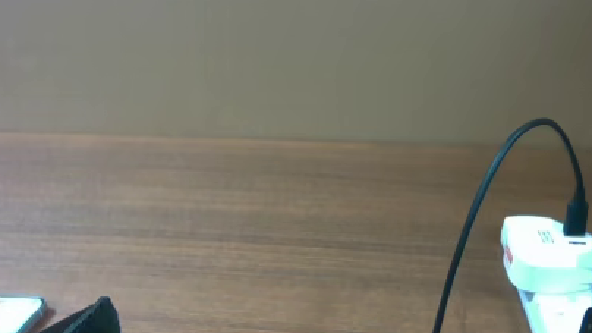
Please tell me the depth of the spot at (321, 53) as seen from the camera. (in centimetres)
59.4 cm
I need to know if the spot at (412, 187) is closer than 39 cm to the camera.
no
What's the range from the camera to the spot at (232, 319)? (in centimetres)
35.9 cm
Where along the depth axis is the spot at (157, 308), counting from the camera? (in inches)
14.7 in
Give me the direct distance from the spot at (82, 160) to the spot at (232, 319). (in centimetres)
36.0 cm
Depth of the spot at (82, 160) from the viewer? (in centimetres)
62.1 cm
